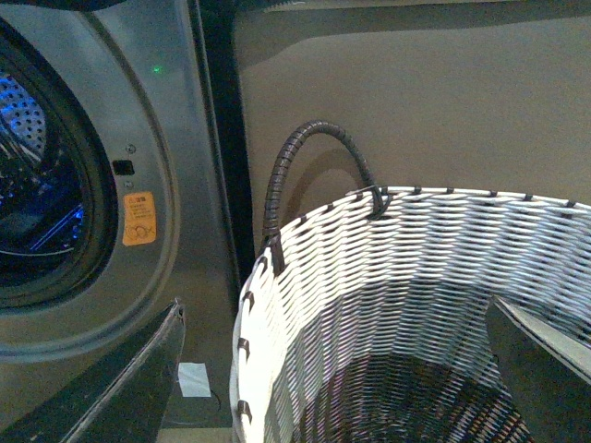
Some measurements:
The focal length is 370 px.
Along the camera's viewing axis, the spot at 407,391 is 520 mm out.
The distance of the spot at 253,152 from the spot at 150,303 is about 225 mm.
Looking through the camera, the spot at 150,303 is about 441 mm away.
